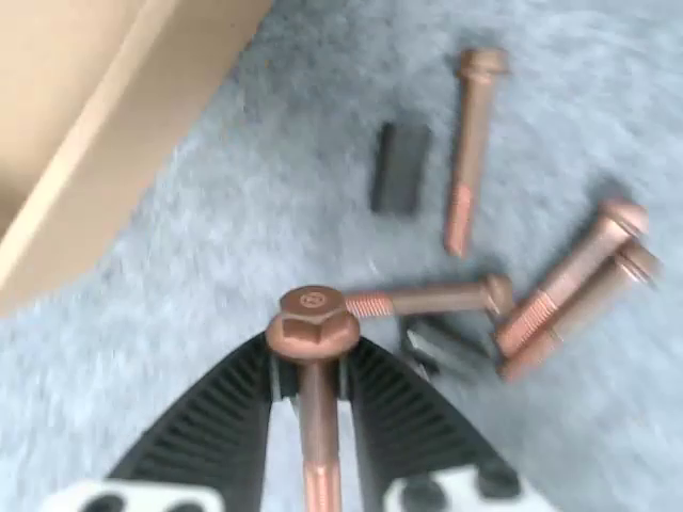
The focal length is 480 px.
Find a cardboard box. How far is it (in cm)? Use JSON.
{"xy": [108, 80], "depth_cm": 11.7}
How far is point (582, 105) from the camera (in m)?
0.17
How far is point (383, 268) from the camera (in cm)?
19.8
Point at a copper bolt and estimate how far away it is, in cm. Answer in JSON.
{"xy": [482, 63], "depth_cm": 15.9}
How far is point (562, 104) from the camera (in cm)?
17.6
